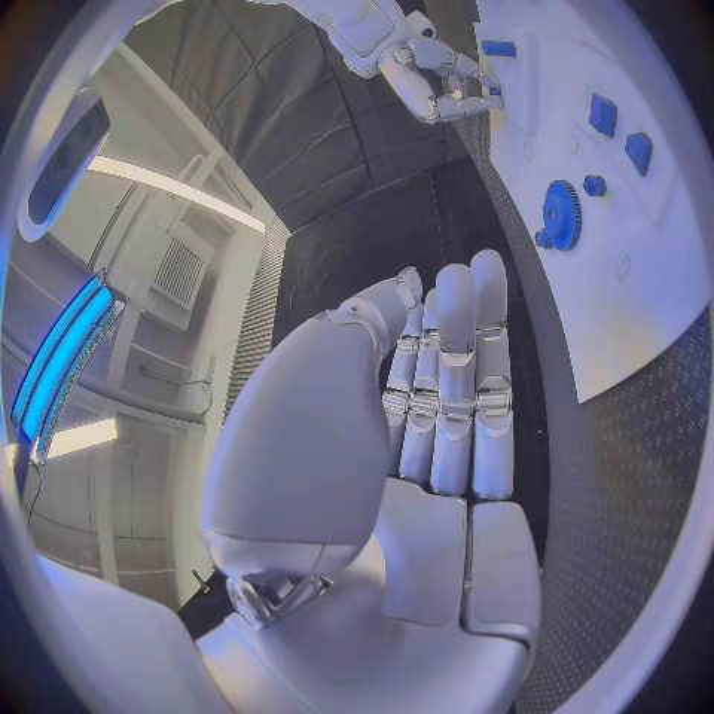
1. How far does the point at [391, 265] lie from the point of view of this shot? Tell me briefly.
Depth: 0.88 metres.
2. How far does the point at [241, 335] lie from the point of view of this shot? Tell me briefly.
Depth: 1.33 metres.
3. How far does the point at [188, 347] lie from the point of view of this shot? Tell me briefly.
Depth: 1.65 metres.
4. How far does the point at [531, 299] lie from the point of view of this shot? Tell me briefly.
Depth: 0.25 metres.
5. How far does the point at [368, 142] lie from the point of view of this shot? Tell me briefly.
Depth: 0.87 metres.
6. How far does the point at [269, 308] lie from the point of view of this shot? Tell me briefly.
Depth: 1.25 metres.
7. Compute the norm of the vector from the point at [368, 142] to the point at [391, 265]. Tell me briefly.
Roughly 0.62 metres.
